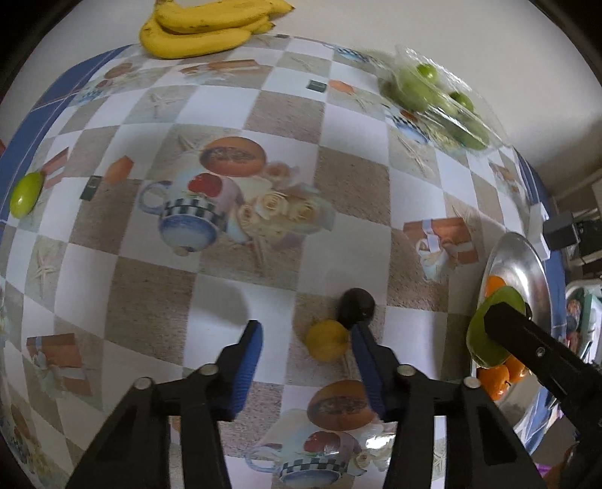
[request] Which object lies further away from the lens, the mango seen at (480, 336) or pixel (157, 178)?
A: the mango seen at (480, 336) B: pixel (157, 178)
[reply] B
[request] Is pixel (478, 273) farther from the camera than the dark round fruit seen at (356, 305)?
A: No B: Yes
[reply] B
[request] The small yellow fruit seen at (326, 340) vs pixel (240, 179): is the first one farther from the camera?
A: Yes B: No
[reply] B
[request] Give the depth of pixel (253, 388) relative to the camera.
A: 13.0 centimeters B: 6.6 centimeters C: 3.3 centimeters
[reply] A
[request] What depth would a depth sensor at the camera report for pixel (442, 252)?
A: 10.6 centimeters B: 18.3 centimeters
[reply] B
